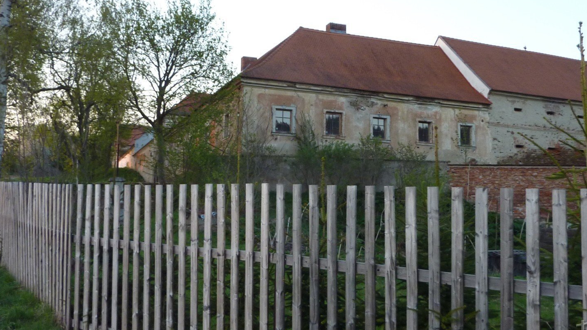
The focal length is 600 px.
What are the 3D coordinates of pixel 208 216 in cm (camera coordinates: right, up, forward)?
(-64, -39, 456)

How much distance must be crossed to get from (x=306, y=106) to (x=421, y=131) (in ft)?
21.0

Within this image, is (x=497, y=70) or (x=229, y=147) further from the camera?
(x=497, y=70)

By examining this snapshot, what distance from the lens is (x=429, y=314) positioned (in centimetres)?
320

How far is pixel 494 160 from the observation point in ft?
102

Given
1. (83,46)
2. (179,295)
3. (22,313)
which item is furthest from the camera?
(83,46)

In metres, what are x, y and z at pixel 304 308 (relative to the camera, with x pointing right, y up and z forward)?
(0.07, -0.97, 4.04)

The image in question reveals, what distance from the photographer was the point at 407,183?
823 cm

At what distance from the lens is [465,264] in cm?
339

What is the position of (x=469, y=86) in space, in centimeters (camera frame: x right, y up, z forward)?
(960, 428, 3213)

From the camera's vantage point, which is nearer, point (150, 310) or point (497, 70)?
point (150, 310)

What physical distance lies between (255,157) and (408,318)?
17661 mm

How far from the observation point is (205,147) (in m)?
18.3

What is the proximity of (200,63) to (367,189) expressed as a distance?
23.7 m

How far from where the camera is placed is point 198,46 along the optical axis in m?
26.4

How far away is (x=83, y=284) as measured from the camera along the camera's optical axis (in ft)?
20.0

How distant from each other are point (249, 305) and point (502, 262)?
193 centimetres

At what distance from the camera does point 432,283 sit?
3.19m

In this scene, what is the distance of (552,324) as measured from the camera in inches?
120

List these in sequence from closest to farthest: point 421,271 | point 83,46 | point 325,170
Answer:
point 421,271, point 83,46, point 325,170

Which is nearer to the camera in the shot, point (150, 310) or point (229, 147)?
point (150, 310)

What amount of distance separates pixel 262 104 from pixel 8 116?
1218 centimetres

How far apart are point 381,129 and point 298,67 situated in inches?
199
